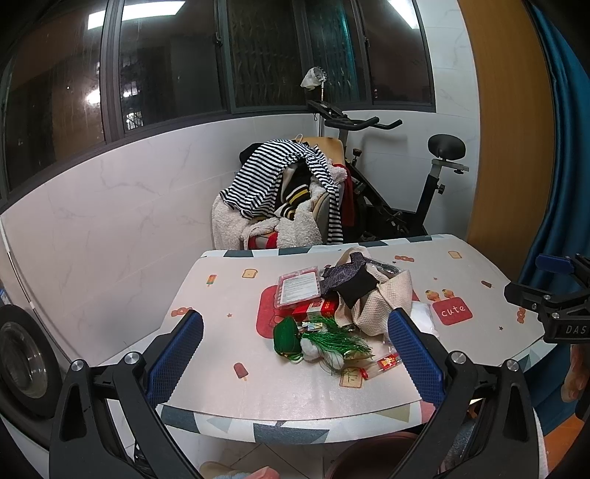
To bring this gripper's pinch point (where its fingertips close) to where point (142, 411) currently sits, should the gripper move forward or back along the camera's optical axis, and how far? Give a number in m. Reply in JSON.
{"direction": "back", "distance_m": 0.088}

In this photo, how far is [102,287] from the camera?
2.655 ft

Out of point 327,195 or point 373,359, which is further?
point 327,195

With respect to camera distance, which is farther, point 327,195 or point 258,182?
point 258,182

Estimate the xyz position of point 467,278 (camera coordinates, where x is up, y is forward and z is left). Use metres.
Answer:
(-0.094, 0.496, -0.490)

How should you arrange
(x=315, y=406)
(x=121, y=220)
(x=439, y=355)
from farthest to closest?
(x=121, y=220), (x=315, y=406), (x=439, y=355)

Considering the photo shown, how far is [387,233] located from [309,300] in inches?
36.45

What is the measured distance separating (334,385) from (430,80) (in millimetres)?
1548

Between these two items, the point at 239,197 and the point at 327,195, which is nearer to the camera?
the point at 327,195

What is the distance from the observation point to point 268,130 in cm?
129.6

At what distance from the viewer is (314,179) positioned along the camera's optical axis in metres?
0.96

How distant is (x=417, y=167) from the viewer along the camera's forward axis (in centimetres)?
120.6

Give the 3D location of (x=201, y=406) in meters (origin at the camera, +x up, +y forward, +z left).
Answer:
(-0.284, 0.300, 0.161)

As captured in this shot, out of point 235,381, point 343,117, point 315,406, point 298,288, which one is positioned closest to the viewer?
point 315,406

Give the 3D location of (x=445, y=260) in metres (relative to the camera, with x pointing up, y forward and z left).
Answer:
(-0.047, 0.588, -0.470)

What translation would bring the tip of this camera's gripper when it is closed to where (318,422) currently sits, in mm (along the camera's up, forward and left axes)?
(-243, 142, -39)

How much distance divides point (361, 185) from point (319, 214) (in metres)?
0.55

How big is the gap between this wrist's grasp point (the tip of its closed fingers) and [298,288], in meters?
0.40

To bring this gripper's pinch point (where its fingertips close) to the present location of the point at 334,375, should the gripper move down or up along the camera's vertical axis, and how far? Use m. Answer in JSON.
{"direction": "down", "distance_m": 0.195}

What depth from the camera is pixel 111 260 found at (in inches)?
32.64

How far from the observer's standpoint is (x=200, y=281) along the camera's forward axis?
0.62 meters

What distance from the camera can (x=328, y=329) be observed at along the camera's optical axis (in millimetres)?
395

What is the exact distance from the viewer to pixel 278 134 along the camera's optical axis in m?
1.36

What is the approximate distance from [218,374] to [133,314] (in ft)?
3.14

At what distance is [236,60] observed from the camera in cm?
117.6

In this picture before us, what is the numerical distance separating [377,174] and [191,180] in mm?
1181

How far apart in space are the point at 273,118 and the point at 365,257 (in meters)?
1.19
